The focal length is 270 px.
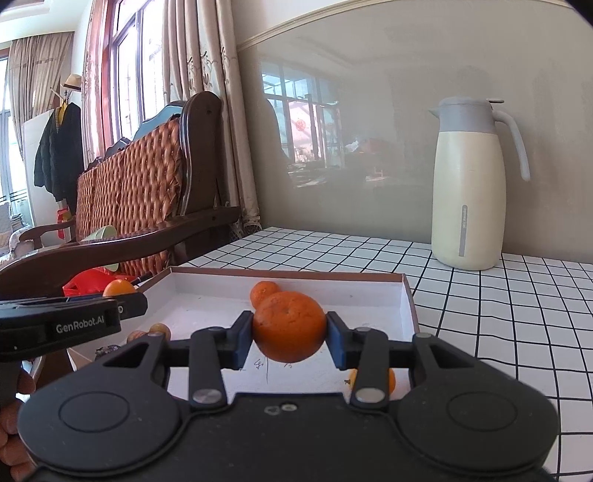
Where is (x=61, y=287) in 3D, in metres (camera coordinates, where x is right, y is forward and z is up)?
(-0.420, 0.376, -0.065)

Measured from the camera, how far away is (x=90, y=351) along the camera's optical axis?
0.22m

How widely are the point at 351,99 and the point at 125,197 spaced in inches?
32.89

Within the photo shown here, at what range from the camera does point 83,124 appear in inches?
57.65

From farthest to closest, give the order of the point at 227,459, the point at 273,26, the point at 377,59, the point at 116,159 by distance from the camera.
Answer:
the point at 116,159
the point at 273,26
the point at 377,59
the point at 227,459

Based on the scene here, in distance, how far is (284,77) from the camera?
1.991 ft

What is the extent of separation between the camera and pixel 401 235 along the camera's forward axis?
0.57 meters

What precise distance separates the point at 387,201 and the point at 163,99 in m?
0.84

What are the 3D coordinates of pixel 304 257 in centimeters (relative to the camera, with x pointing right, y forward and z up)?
(2.6, 51.2, -1.0)

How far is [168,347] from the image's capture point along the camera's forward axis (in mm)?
84

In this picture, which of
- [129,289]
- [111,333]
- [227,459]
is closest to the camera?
[227,459]

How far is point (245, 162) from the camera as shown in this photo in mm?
727

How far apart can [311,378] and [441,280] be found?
0.831 feet

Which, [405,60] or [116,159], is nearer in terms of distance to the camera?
[405,60]

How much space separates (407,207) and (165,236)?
0.52 meters

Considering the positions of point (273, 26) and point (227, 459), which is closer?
point (227, 459)

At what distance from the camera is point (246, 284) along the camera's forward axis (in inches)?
14.23

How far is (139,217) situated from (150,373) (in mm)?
860

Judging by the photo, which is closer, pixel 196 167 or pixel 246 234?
pixel 196 167

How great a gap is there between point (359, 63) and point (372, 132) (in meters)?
0.17

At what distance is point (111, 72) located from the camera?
1.42m

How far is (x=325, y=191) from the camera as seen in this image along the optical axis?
65.0 cm

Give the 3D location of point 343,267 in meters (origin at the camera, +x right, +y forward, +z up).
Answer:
(0.087, 0.450, -0.026)
